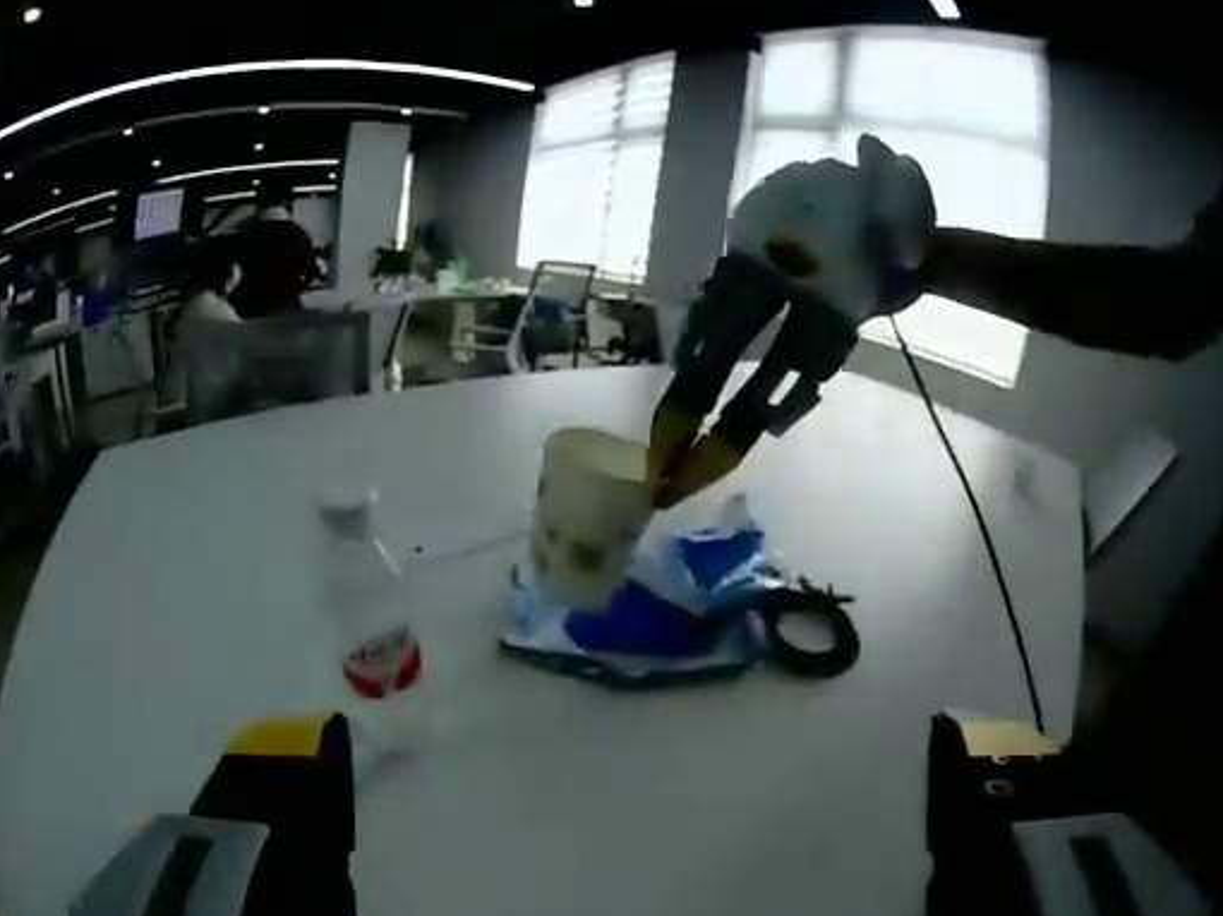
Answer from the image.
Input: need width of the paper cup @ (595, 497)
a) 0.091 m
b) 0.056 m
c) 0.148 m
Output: b
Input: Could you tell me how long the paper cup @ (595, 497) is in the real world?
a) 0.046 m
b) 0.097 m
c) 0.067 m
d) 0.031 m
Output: b
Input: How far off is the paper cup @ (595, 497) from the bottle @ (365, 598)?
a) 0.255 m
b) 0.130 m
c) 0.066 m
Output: b
